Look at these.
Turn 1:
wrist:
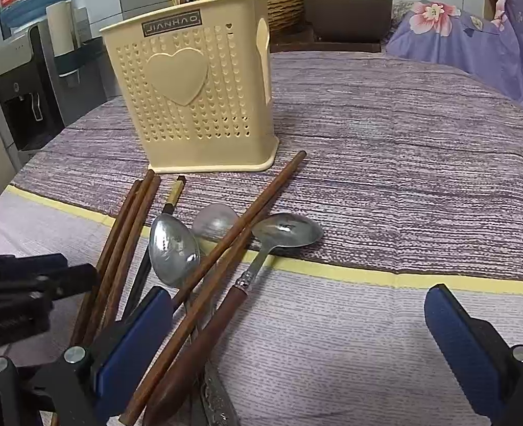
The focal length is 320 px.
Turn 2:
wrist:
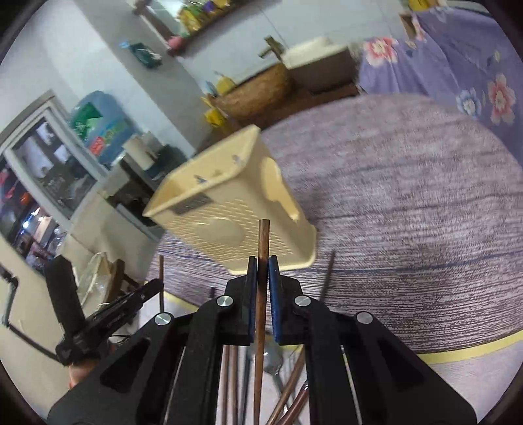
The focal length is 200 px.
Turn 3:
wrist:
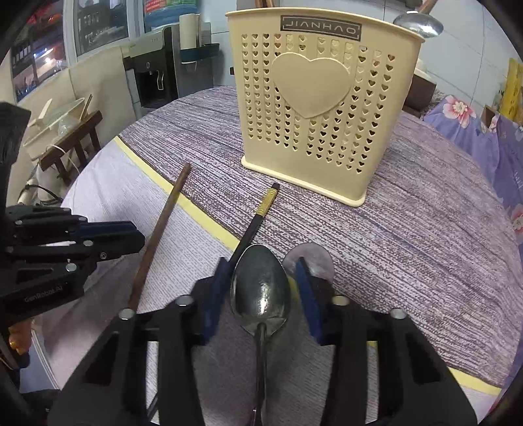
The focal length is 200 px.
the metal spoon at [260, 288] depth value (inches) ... 4.2
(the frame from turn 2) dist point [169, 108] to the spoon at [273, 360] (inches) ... 41.9
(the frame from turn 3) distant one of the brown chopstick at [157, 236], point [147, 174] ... point [147, 174]
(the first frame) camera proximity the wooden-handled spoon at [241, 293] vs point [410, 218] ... wooden-handled spoon at [241, 293]
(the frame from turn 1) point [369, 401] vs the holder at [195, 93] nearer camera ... point [369, 401]
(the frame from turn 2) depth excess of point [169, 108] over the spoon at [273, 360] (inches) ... 26.8
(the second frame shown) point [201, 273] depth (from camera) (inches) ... 12.8
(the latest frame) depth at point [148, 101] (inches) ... 32.5
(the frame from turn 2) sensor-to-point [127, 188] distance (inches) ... 32.7
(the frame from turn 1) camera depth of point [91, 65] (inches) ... 35.6
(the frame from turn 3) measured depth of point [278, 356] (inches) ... 3.8
